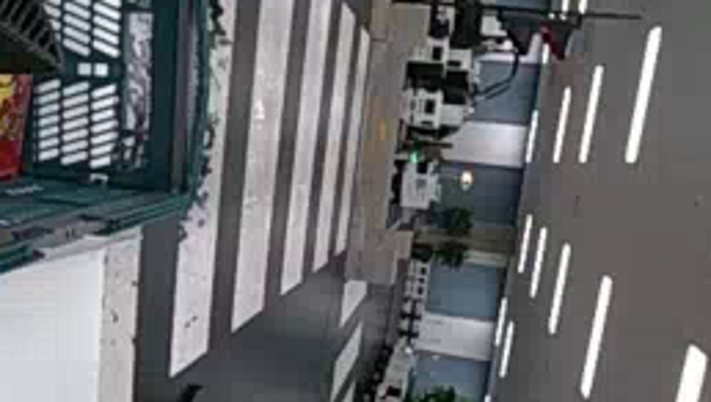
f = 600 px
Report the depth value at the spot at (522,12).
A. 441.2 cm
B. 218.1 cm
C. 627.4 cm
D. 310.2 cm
C
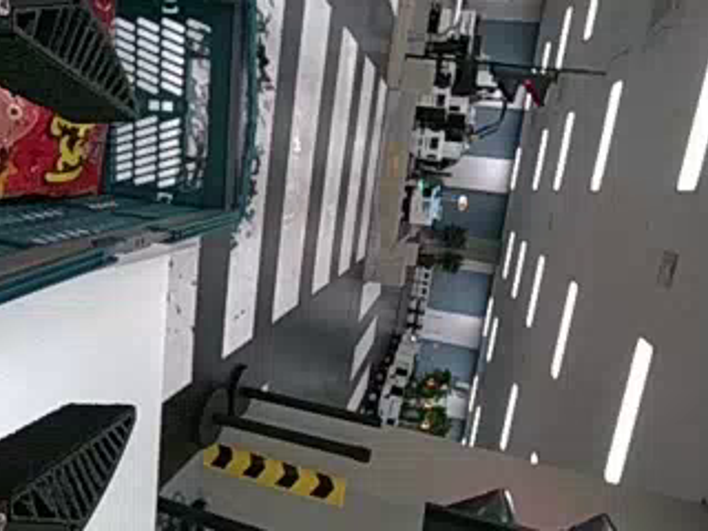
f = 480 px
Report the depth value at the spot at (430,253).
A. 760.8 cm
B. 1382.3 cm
B
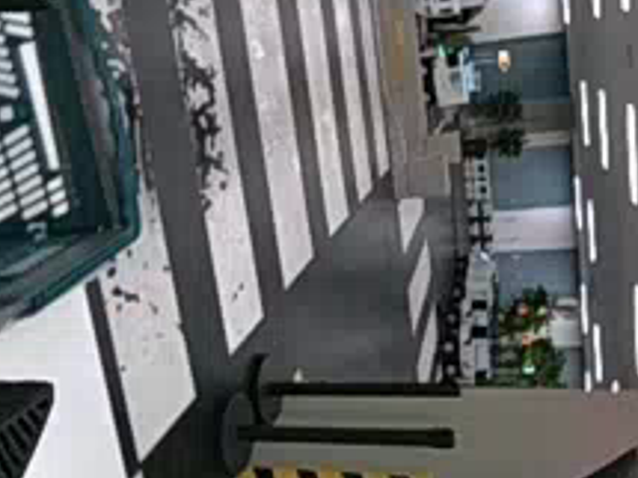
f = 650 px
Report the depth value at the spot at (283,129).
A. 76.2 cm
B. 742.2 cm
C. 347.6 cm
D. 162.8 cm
C
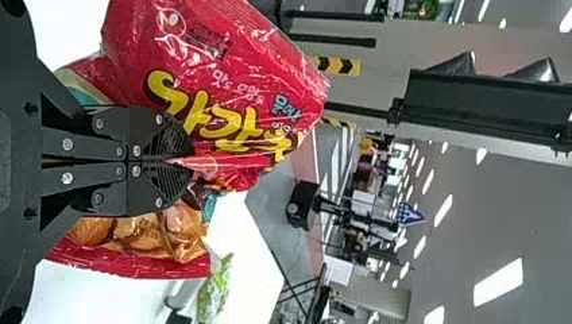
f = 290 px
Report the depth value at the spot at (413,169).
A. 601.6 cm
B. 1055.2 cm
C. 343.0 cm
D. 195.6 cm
B
